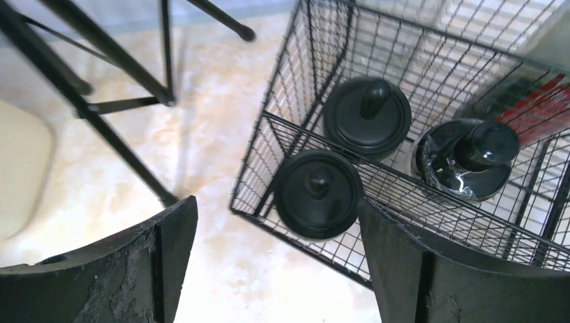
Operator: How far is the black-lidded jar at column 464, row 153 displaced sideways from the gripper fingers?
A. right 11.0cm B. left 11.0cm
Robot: A
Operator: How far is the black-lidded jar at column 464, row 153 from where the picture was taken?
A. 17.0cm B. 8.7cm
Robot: A
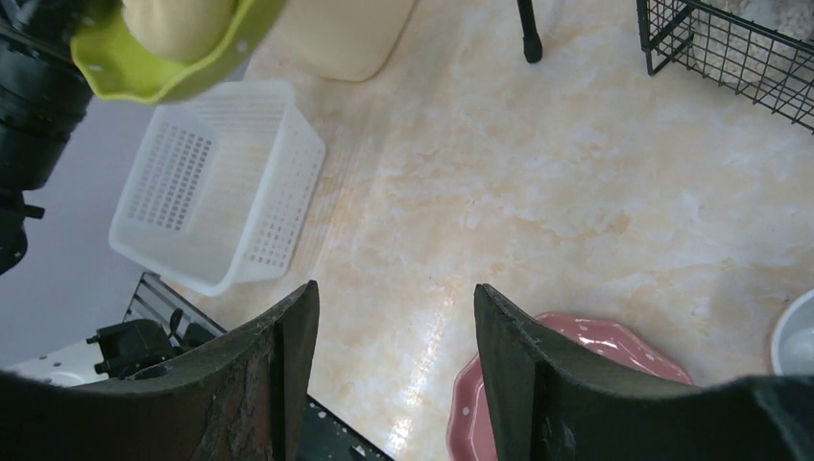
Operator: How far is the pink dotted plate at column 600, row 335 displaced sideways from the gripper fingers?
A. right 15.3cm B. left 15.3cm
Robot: A
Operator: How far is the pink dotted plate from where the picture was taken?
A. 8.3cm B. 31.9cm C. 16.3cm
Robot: B
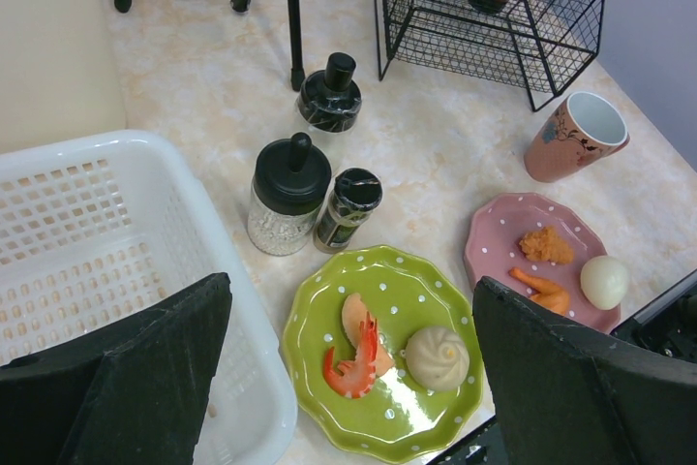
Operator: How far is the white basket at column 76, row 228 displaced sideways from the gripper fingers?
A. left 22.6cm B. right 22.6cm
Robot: A
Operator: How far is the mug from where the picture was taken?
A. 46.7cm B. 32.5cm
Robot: A
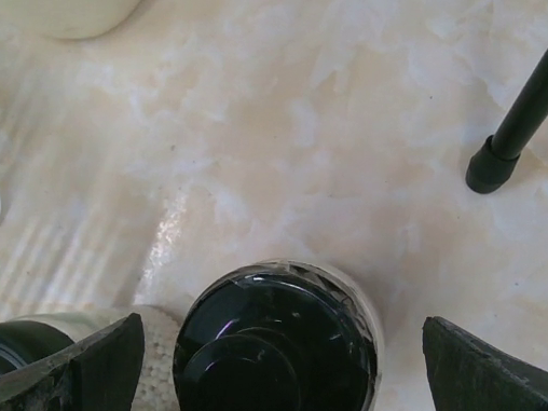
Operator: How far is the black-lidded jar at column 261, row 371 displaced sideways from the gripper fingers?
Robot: Left 0.3cm.
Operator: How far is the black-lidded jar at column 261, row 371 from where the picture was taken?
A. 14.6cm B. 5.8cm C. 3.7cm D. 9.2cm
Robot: D
